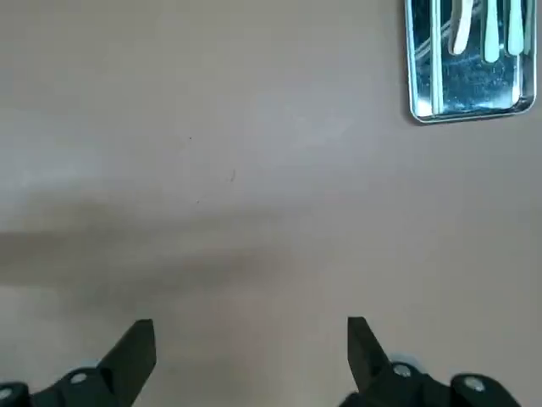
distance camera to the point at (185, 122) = 55.6 centimetres.
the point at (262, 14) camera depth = 53.4 centimetres.
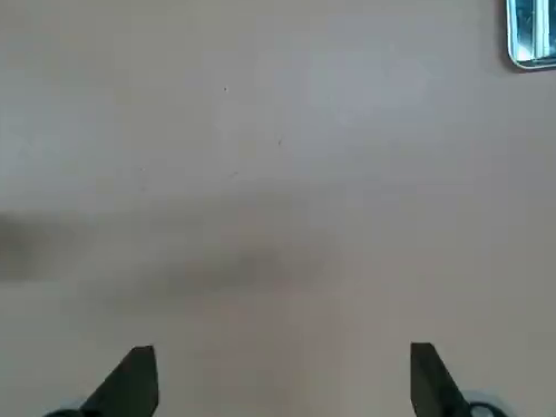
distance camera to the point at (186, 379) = 64.3 centimetres.
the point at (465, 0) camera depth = 52.8 centimetres.
